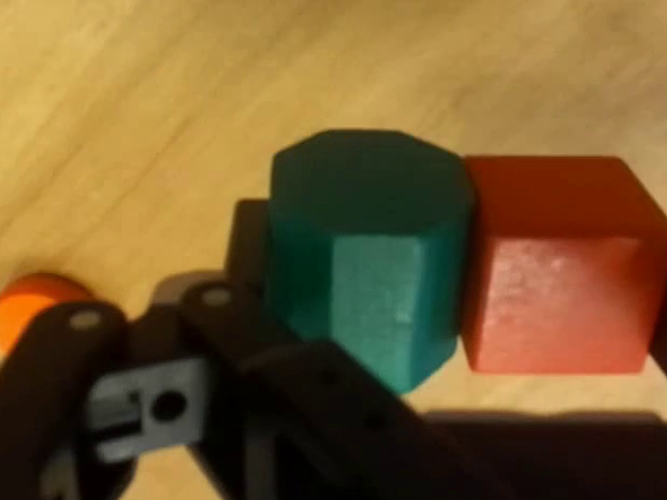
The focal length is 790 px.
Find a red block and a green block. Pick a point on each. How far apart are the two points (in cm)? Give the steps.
Red block: pixel (573, 253), depth ≈ 13.2 cm
Green block: pixel (372, 194), depth ≈ 13.9 cm
Difference across the image ≈ 3.4 cm
Depth difference = 13.9 − 13.2 = 0.7 cm
Distance = √(difference across the image² + depth difference²) = √(3.4² + 0.7²) = 3.5 cm
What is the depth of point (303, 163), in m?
0.147
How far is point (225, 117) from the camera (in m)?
0.223
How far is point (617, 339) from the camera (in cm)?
14.0
